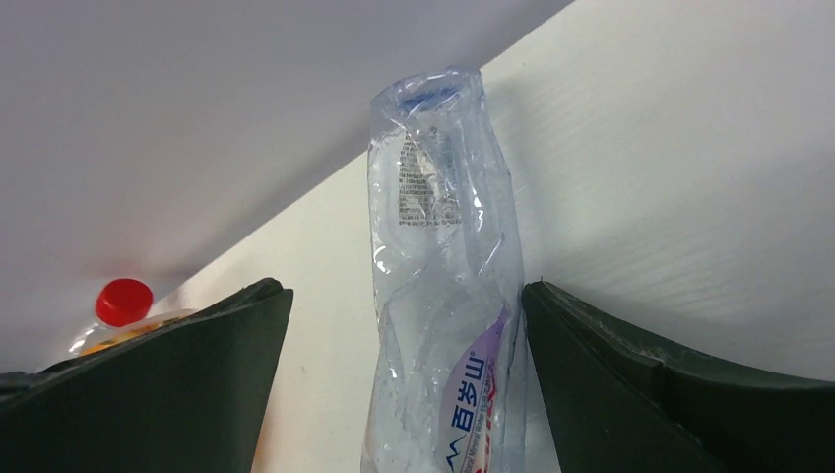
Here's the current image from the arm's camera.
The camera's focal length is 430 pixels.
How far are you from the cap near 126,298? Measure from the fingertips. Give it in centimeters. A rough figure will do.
around 23 cm
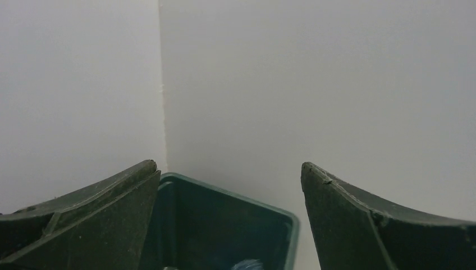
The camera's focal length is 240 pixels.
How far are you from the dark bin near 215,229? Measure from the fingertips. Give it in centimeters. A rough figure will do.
around 35 cm
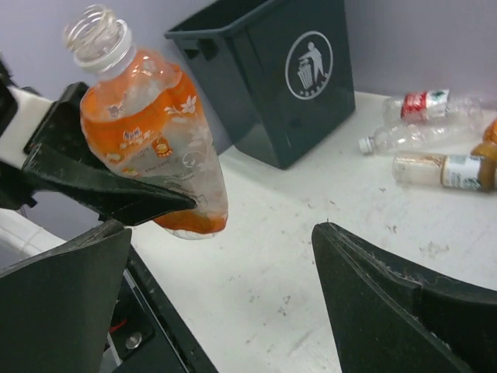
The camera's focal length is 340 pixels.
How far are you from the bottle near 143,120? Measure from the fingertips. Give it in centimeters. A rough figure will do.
around 7 cm
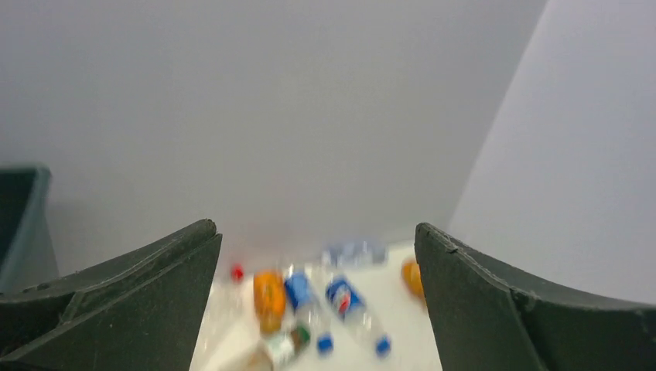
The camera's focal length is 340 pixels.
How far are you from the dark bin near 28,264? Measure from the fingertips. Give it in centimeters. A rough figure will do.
around 33 cm
